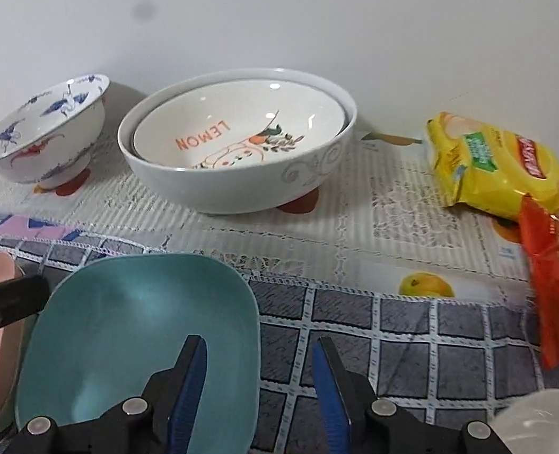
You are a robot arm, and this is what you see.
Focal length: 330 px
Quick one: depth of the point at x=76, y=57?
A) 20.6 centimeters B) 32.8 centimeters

B

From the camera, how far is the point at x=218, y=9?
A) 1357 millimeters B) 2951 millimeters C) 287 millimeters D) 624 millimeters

C

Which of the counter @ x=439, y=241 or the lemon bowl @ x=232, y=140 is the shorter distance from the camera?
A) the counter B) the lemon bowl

A

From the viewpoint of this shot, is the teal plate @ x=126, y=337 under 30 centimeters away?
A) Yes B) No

A

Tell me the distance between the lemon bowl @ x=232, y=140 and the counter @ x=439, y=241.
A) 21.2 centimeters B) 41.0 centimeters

A

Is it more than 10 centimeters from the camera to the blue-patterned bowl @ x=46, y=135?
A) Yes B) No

A

